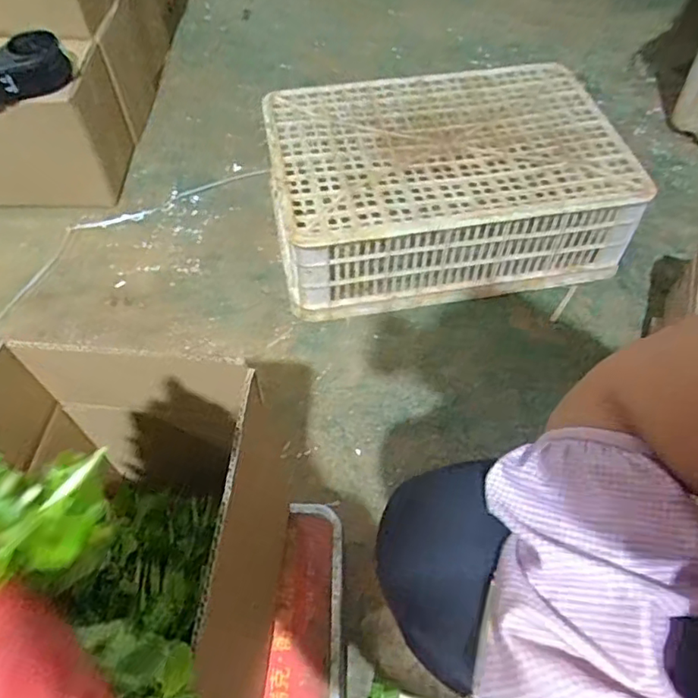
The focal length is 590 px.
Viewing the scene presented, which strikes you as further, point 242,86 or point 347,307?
point 242,86

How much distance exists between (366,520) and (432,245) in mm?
407

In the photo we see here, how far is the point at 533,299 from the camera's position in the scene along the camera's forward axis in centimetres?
97.9

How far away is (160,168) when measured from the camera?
1133mm

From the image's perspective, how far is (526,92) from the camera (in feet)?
3.409

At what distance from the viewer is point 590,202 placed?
87.3 centimetres

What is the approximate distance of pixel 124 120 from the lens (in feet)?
3.633

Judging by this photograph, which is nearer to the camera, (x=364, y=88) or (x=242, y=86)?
(x=364, y=88)

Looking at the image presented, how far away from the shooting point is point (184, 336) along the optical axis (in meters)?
0.928

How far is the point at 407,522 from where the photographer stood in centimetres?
38.2

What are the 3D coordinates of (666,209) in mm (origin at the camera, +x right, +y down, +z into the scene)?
(598, -264, 1109)

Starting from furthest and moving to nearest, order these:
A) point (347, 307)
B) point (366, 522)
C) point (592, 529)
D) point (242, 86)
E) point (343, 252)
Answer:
point (242, 86) > point (347, 307) > point (343, 252) > point (366, 522) > point (592, 529)

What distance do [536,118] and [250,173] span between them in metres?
0.511

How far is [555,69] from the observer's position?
106.6 cm

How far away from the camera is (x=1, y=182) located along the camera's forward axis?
3.370 ft

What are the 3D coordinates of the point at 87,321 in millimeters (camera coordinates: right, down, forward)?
(-417, -44, 939)

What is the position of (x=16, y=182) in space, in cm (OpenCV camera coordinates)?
(-58.0, -29.0, 102.6)

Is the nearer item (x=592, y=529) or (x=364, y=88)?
(x=592, y=529)

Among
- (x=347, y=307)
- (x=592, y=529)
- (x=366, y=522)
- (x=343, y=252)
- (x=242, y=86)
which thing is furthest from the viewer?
(x=242, y=86)

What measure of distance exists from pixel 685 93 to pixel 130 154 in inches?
43.96

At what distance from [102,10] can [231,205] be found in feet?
1.230

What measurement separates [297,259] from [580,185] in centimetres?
44.7

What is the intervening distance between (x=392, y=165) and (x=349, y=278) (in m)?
0.191
